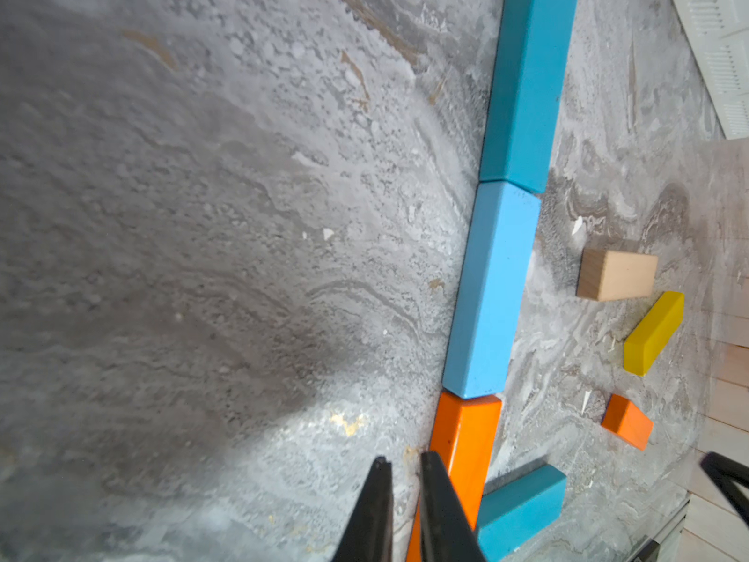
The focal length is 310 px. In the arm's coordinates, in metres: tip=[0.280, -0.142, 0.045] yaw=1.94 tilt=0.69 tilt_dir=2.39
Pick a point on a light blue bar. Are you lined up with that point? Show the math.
Light blue bar: pixel (506, 207)
Spot straight below the gripper: (357, 415)
Error right in the image ≈ 0.061 m
Error up in the image ≈ 0.073 m
Image right, in the arm's axes = (cos(yaw), sin(yaw)) = (cos(1.94), sin(1.94)) = (-0.361, 0.933)
Image up, in the arm's axes = (-sin(yaw), cos(yaw)) = (-0.933, -0.361)
Move = error right × image right + error up × image up = 0.061 × (-0.361, 0.933) + 0.073 × (-0.933, -0.361) = (-0.090, 0.031) m
New position = tip + move = (0.280, -0.142) + (-0.090, 0.031) = (0.190, -0.111) m
Distance to move = √((-0.090)² + 0.031²) = 0.095 m
Lined up (within 0.02 m)? 0.095 ≥ 0.02, so no
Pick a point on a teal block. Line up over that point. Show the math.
Teal block: pixel (538, 22)
Spot straight below the gripper: (357, 415)
Error right in the image ≈ 0.071 m
Error up in the image ≈ 0.137 m
Image right, in the arm's axes = (cos(yaw), sin(yaw)) = (cos(1.94), sin(1.94)) = (-0.361, 0.933)
Image up, in the arm's axes = (-sin(yaw), cos(yaw)) = (-0.933, -0.361)
Move = error right × image right + error up × image up = 0.071 × (-0.361, 0.933) + 0.137 × (-0.933, -0.361) = (-0.153, 0.017) m
New position = tip + move = (0.280, -0.142) + (-0.153, 0.017) = (0.127, -0.125) m
Distance to move = √((-0.153)² + 0.017²) = 0.154 m
Lined up to begin with (within 0.02 m)? 0.154 ≥ 0.02, so no
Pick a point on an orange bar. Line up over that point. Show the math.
Orange bar: pixel (625, 420)
Spot straight below the gripper: (357, 415)
Error right in the image ≈ 0.238 m
Error up in the image ≈ -0.084 m
Image right, in the arm's axes = (cos(yaw), sin(yaw)) = (cos(1.94), sin(1.94)) = (-0.361, 0.933)
Image up, in the arm's axes = (-sin(yaw), cos(yaw)) = (-0.933, -0.361)
Move = error right × image right + error up × image up = 0.238 × (-0.361, 0.933) + (-0.084) × (-0.933, -0.361) = (-0.008, 0.252) m
New position = tip + move = (0.280, -0.142) + (-0.008, 0.252) = (0.272, 0.110) m
Distance to move = √((-0.008)² + 0.252²) = 0.252 m
Lined up to begin with (within 0.02 m)? 0.252 ≥ 0.02, so no
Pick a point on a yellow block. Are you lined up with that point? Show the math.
Yellow block: pixel (644, 346)
Spot straight below the gripper: (357, 415)
Error right in the image ≈ 0.252 m
Error up in the image ≈ -0.026 m, after correcting for the viewing angle (in raw pixels, the point is above the landing spot)
Image right, in the arm's axes = (cos(yaw), sin(yaw)) = (cos(1.94), sin(1.94)) = (-0.361, 0.933)
Image up, in the arm's axes = (-sin(yaw), cos(yaw)) = (-0.933, -0.361)
Move = error right × image right + error up × image up = 0.252 × (-0.361, 0.933) + (-0.026) × (-0.933, -0.361) = (-0.067, 0.245) m
New position = tip + move = (0.280, -0.142) + (-0.067, 0.245) = (0.213, 0.103) m
Distance to move = √((-0.067)² + 0.245²) = 0.254 m
Lined up (within 0.02 m)? 0.254 ≥ 0.02, so no
